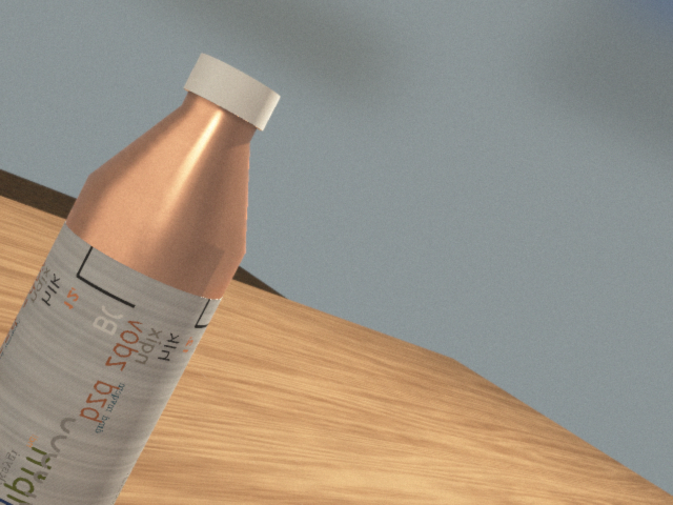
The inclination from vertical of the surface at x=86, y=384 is 0°.
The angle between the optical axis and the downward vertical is 87°.
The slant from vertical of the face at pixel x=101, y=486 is 0°.
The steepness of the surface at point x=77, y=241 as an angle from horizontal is 89°.
